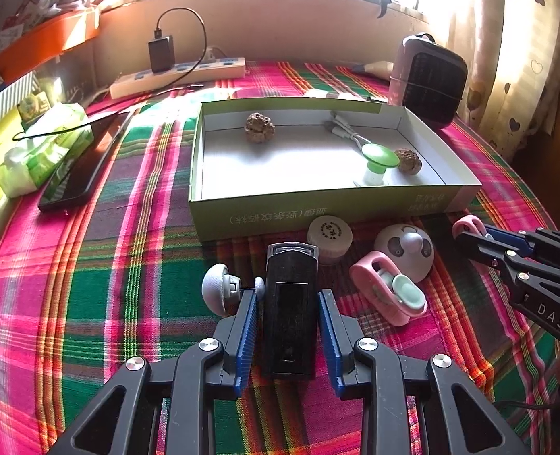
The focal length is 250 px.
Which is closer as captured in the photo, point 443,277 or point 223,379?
point 223,379

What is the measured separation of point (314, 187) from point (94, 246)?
177 mm

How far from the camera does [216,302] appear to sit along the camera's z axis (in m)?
0.11

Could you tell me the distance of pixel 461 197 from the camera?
0.573 ft

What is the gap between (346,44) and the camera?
0.47m

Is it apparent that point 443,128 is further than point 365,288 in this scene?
Yes

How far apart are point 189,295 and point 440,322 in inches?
6.20

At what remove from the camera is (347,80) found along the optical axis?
1.373 feet

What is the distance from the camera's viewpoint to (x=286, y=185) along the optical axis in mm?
192

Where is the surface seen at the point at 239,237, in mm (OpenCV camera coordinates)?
(-26, 7, 158)

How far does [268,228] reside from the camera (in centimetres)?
15.5

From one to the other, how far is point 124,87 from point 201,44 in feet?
0.71

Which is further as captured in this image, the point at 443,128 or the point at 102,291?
the point at 443,128

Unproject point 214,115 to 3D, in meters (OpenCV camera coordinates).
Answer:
(-0.067, -0.113, 0.228)

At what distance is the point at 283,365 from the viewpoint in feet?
0.31

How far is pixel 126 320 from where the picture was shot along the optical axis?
0.12m

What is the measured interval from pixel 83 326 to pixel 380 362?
6.41 inches
